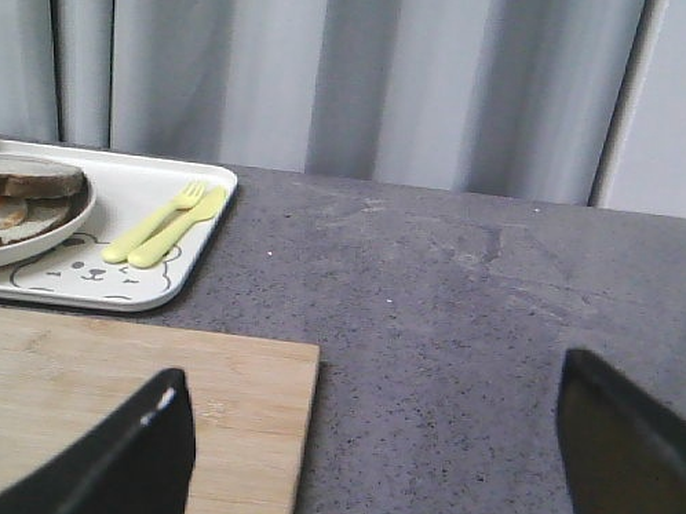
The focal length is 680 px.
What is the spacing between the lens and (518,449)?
41.2cm

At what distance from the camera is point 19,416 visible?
1.239 feet

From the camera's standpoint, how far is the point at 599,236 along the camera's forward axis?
69.2 centimetres

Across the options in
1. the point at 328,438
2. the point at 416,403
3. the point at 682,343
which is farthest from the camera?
the point at 682,343

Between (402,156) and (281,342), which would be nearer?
(281,342)

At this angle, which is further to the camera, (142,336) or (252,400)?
(142,336)

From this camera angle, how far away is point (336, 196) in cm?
71.6

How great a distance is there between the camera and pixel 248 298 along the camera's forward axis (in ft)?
1.733

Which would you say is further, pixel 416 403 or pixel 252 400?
pixel 416 403

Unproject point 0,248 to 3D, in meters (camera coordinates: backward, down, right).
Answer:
(-0.516, -0.007, -0.253)

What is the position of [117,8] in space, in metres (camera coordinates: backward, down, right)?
(-0.702, -0.256, -0.232)

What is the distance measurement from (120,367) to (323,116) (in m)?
0.411

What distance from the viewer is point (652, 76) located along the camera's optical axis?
67.6 centimetres

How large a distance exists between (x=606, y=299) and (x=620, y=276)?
0.050m

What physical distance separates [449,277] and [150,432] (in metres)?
0.504

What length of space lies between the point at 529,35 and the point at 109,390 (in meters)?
0.538

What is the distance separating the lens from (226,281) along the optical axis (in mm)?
547

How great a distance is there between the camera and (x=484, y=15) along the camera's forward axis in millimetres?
677

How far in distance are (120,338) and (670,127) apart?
581 millimetres

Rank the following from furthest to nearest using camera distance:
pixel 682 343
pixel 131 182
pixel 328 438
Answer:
pixel 131 182
pixel 682 343
pixel 328 438

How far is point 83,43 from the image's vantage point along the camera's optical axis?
71.7 cm

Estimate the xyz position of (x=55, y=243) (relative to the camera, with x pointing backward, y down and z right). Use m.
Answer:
(-0.551, -0.011, -0.228)

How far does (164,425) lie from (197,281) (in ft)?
1.476
